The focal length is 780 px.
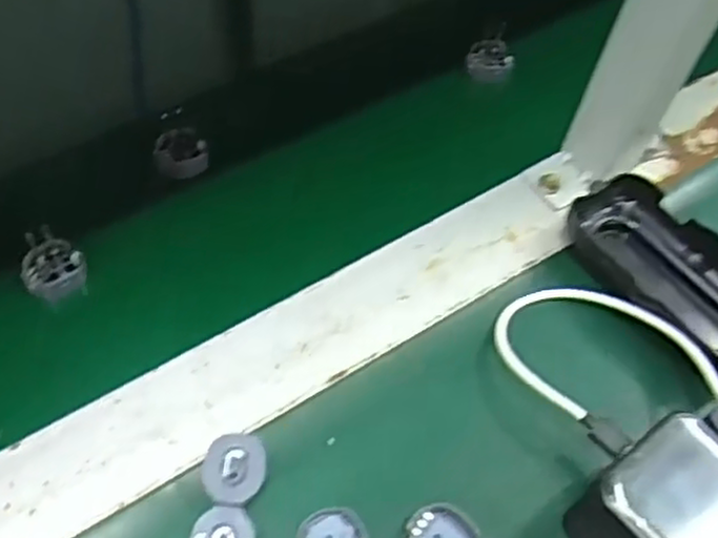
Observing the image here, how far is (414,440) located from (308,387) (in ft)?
0.174

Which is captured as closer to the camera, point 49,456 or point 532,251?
point 49,456

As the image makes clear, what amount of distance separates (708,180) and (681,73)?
0.260 feet

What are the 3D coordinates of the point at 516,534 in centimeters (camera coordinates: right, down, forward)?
(6.5, 11.0, 32.5)

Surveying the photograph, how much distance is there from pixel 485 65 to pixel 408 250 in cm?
14.8

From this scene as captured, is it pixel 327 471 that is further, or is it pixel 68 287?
pixel 68 287

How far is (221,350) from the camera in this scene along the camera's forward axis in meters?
0.360

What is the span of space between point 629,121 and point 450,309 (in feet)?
0.435

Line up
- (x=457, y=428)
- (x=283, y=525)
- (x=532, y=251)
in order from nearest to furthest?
(x=283, y=525), (x=457, y=428), (x=532, y=251)

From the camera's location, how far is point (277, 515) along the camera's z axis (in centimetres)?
32.1

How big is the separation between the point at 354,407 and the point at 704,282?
18.3cm

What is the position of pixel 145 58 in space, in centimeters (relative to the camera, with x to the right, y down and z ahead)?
(-25.4, -25.1, 91.6)

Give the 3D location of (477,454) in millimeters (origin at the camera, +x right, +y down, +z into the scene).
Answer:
(52, 82, 344)

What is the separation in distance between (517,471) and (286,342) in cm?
11.8

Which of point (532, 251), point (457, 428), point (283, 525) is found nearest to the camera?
point (283, 525)

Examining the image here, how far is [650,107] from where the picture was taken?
1.276 feet

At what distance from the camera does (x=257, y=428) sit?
34.1 centimetres

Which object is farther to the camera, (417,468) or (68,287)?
(68,287)

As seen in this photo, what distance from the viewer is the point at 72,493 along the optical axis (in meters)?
0.319

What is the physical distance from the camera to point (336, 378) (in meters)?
0.356

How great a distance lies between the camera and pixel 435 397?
35.7cm

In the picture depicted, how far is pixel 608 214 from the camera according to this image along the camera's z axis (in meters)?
0.406

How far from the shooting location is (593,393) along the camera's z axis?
343 millimetres
